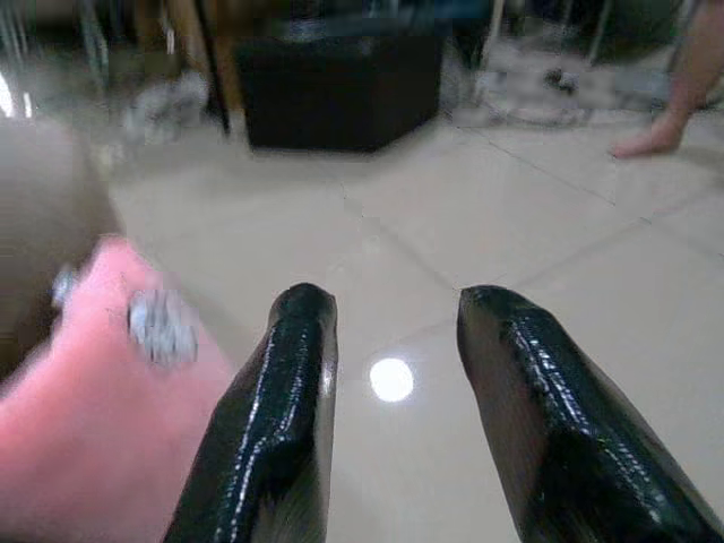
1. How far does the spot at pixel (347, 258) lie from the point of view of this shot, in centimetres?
93.3 centimetres
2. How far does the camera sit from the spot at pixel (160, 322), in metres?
0.420 metres
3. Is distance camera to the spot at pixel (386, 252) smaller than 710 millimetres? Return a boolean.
false
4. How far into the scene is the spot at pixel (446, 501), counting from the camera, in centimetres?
57.3 centimetres
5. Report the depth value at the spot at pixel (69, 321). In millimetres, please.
356 millimetres
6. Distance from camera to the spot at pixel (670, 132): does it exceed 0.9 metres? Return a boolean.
true
